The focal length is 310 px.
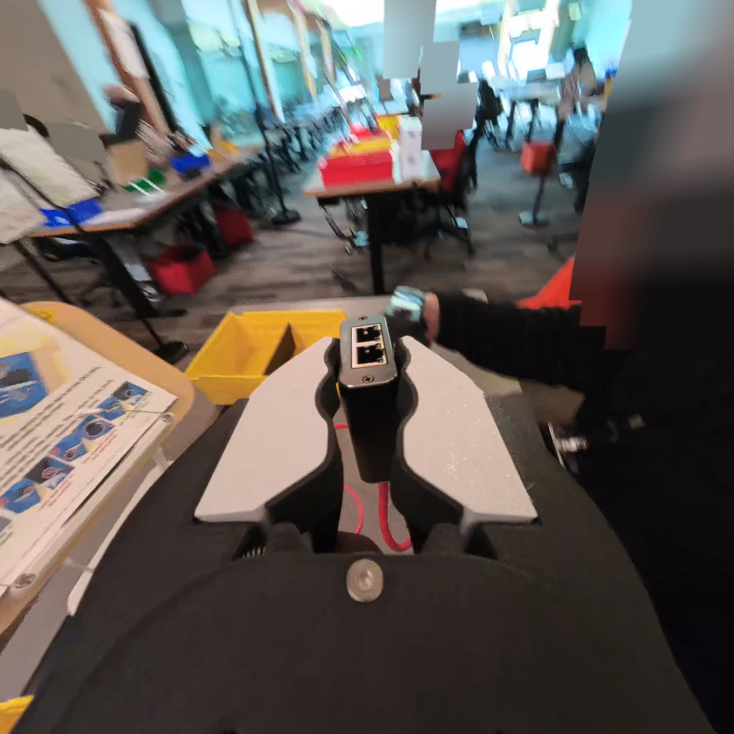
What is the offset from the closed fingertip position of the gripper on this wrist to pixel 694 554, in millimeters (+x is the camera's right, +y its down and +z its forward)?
(344, 208, 181)

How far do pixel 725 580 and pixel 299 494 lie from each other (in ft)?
1.558

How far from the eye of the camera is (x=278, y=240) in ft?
11.094

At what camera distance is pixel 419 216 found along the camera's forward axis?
8.940 ft

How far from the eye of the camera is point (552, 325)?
1.663 feet

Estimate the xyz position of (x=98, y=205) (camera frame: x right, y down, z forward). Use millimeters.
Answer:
(-1776, -1064, 2034)

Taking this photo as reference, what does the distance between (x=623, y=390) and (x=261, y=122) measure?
13.968ft

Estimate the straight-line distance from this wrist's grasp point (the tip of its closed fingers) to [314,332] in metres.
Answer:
0.609

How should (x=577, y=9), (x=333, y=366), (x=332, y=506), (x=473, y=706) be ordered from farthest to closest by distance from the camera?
1. (x=577, y=9)
2. (x=333, y=366)
3. (x=332, y=506)
4. (x=473, y=706)

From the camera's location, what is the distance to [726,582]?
0.994ft

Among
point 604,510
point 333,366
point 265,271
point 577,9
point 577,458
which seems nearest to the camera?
point 333,366

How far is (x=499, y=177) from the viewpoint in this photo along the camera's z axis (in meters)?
4.171

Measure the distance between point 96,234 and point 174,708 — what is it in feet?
9.100

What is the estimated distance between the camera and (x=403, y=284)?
2408mm

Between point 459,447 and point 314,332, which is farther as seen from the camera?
point 314,332

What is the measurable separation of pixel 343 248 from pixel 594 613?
3215 mm

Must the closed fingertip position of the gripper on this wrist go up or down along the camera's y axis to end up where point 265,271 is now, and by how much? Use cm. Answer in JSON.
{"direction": "up", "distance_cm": 86.6}

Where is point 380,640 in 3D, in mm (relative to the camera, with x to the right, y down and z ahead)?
(2, 38, 43)

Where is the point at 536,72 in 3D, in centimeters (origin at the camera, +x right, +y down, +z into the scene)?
(242.8, -421.4, 440.0)

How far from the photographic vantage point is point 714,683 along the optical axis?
12.64 inches

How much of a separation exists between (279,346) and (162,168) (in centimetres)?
311.0

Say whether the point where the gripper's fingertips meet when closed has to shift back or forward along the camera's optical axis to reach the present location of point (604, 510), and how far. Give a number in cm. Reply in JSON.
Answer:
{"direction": "forward", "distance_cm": 27.1}

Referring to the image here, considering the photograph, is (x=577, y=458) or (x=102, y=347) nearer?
(x=102, y=347)

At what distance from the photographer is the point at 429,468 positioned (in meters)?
0.071

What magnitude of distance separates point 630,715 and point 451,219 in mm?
3365

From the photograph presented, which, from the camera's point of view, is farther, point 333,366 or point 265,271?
point 265,271

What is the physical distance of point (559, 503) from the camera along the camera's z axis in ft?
0.210
